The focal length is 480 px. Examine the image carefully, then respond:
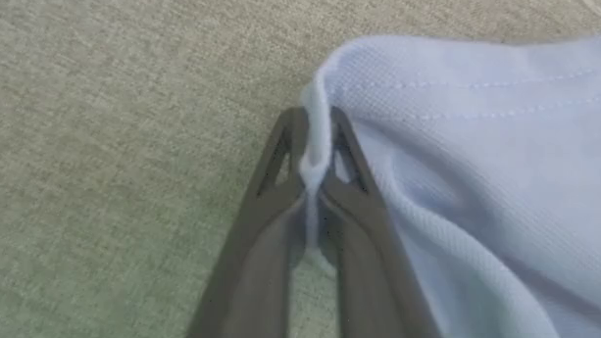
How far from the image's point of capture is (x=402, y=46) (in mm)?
115

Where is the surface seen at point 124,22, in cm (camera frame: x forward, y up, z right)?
(11.1, 3.5, -4.3)

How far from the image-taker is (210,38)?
0.116 metres

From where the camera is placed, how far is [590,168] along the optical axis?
137mm

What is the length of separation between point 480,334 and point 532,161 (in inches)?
1.81

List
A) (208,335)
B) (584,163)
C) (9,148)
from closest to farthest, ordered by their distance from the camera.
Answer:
(208,335) < (9,148) < (584,163)

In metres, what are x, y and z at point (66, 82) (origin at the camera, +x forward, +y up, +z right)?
(0.107, 0.020, -0.054)

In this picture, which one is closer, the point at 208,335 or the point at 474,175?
the point at 208,335

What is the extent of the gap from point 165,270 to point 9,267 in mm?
32

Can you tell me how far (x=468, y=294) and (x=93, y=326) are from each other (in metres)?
0.086

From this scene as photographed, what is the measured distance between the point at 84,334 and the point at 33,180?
3.5 cm

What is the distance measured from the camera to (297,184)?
8.2cm

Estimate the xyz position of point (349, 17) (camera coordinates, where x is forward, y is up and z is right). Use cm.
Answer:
(12.7, 4.2, 1.3)

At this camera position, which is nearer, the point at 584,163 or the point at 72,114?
the point at 72,114

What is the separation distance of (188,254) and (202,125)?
3.0 centimetres

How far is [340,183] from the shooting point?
0.082 m

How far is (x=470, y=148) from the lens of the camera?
0.121 m

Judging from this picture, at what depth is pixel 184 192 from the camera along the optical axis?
0.113m

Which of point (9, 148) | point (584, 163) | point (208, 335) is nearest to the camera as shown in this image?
point (208, 335)

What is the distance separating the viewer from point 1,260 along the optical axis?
0.104 m

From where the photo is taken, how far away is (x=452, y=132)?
119mm

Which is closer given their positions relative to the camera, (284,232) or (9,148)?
(284,232)
